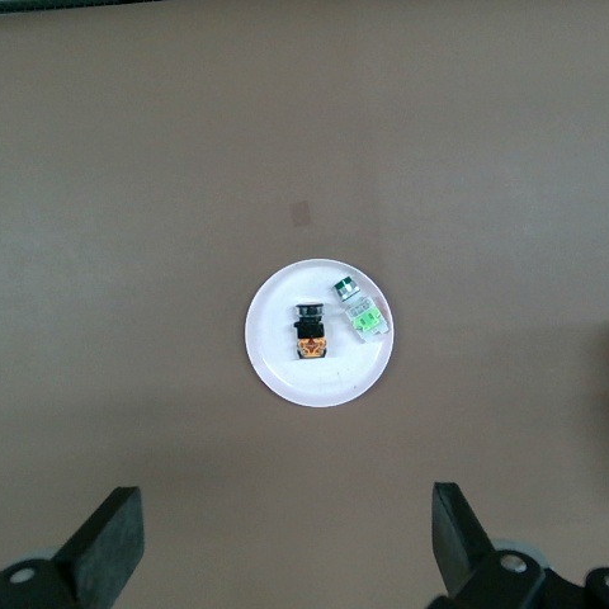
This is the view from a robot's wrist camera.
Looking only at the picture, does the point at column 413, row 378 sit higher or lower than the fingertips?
higher
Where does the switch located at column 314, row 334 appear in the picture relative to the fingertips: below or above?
above
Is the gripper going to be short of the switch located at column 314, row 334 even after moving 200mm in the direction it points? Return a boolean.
true
